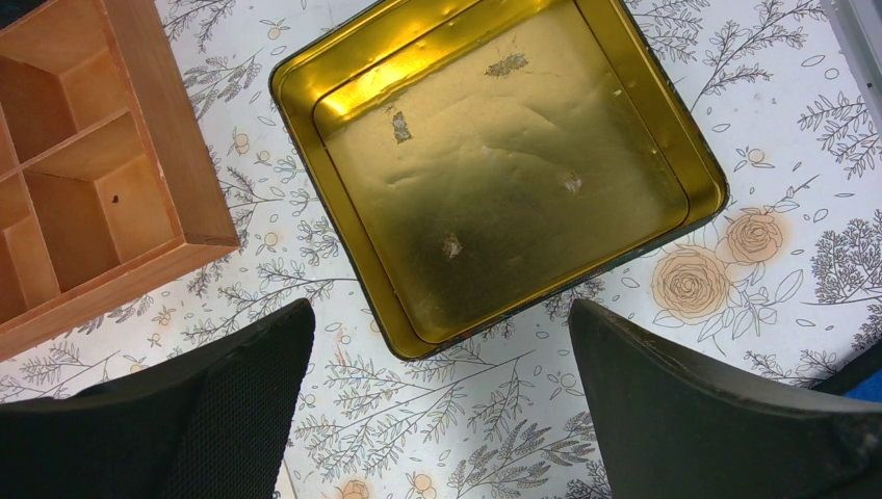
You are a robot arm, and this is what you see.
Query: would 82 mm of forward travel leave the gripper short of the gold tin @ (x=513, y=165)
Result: Yes.
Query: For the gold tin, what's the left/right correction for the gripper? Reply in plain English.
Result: I need to move sideways to line up with the gold tin, and the move is 40 mm to the right.
